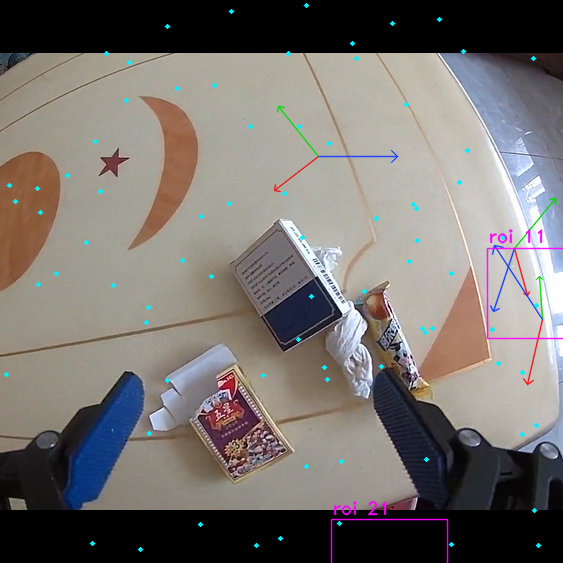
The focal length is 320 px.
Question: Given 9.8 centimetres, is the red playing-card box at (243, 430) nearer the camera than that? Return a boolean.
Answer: False

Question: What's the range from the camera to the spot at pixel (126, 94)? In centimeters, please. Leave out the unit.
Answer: 31.7

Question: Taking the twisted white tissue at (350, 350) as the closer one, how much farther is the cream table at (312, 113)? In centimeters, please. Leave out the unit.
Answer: 7.2

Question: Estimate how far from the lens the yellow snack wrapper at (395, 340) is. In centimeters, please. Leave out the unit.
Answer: 24.1

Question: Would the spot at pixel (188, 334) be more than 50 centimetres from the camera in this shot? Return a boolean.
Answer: False

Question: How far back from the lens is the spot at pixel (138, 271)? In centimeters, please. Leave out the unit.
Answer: 27.7

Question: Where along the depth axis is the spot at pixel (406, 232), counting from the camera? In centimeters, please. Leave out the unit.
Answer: 28.8

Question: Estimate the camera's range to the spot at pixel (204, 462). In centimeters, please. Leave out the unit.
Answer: 24.8

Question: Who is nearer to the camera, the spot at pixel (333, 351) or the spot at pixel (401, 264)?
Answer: spot at pixel (333, 351)

